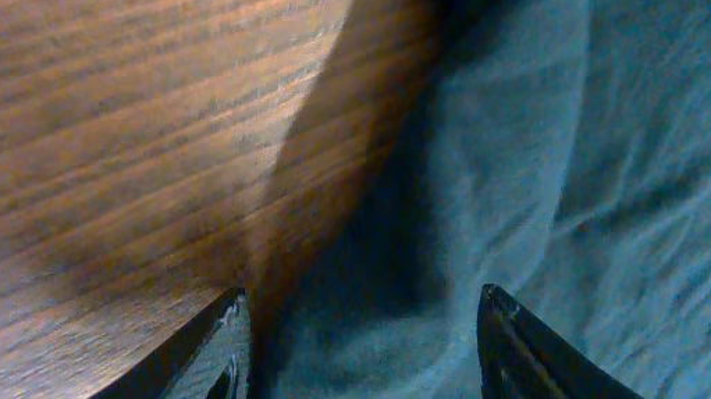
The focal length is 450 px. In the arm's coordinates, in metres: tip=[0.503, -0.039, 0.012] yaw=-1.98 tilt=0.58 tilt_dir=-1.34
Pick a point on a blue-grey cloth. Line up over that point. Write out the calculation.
Blue-grey cloth: pixel (593, 184)
Spot straight below the gripper: (326, 275)
Gap right in the picture ≈ 0.105 m
Gap up in the picture ≈ 0.015 m
Picture right, in the arm's axes = (cos(yaw), sin(yaw)) = (cos(-1.98), sin(-1.98)) = (-0.398, -0.917)
Picture up, in the arm's axes = (-sin(yaw), cos(yaw)) = (0.917, -0.398)
Move = gap right × picture right + gap up × picture up = 0.105 × (-0.398, -0.917) + 0.015 × (0.917, -0.398) = (-0.028, -0.102) m
Goal = tip + move = (0.503, -0.039) + (-0.028, -0.102) = (0.475, -0.141) m
Distance to move = √((-0.028)² + (-0.102)²) = 0.106 m
Lined up already (within 0.02 m)? 0.106 ≥ 0.02, so no
